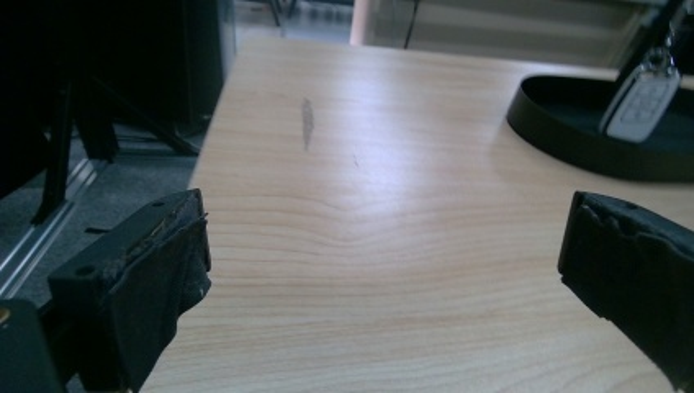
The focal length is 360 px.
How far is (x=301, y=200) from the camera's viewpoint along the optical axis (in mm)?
210

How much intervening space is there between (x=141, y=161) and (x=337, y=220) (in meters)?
1.22

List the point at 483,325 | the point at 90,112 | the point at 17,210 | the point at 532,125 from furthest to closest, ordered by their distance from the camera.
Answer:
the point at 90,112 > the point at 17,210 > the point at 532,125 > the point at 483,325

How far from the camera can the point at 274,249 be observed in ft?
0.58

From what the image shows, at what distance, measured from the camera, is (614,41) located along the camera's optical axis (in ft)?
5.13

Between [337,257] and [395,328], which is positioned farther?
[337,257]

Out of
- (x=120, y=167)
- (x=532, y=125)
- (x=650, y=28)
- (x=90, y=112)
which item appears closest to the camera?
(x=532, y=125)

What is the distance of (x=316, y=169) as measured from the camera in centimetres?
23.7

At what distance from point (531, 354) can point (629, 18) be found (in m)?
1.94

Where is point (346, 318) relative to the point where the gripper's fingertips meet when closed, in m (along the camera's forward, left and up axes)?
(0.039, 0.010, -0.045)

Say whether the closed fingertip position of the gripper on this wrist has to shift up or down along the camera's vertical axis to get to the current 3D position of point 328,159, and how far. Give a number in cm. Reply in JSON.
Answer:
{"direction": "up", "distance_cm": 3.3}

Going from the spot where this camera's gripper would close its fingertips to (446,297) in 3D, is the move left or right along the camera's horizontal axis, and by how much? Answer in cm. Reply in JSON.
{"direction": "right", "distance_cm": 3.7}

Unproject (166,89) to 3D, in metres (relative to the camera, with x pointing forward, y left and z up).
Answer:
(1.211, 0.621, 0.369)

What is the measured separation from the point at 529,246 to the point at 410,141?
0.12 metres

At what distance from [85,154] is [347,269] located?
1.30 meters

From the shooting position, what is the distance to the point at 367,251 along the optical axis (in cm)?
18.5

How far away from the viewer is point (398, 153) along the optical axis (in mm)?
270

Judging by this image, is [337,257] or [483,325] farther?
[337,257]

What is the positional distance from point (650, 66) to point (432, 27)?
1.32m

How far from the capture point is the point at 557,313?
169 mm

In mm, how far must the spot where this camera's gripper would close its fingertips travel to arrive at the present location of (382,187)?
119

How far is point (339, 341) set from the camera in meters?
0.14

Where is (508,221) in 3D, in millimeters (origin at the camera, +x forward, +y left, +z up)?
(220, -100, -16)

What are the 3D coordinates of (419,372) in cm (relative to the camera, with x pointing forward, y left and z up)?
(13.8, -2.8, -6.8)

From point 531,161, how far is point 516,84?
204mm

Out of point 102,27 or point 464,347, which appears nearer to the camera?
point 464,347

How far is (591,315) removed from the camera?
0.17 m
